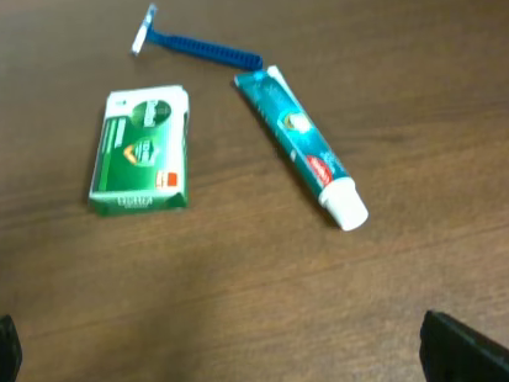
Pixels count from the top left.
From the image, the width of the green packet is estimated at 0.055 m.
